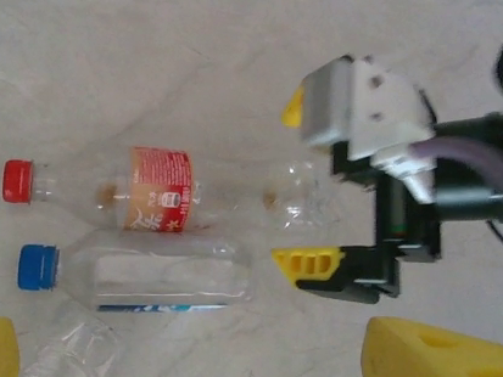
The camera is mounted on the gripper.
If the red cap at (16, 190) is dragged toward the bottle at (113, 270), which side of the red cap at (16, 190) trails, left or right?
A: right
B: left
B
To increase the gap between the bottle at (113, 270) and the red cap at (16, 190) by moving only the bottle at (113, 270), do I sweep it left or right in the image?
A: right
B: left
A
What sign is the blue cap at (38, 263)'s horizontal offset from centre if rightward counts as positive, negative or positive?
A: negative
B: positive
A
